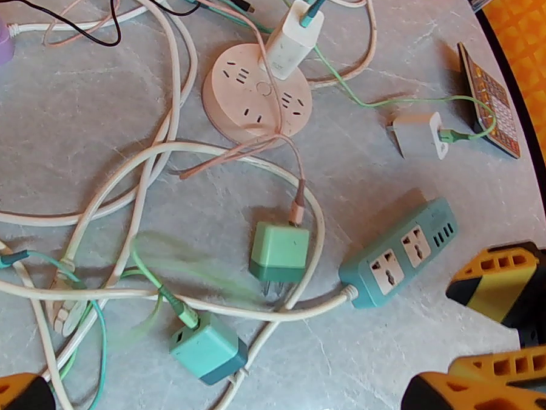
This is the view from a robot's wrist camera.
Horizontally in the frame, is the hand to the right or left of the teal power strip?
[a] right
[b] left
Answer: [b] left
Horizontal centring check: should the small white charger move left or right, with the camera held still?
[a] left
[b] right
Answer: [a] left
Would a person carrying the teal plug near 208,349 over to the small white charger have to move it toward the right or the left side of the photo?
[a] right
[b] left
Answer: [a] right
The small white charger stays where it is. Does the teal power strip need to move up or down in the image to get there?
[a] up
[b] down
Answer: [a] up
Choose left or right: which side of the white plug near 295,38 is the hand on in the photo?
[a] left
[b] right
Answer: [a] left
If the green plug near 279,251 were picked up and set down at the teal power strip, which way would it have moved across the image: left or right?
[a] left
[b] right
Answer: [b] right
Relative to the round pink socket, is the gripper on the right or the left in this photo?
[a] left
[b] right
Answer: [a] left
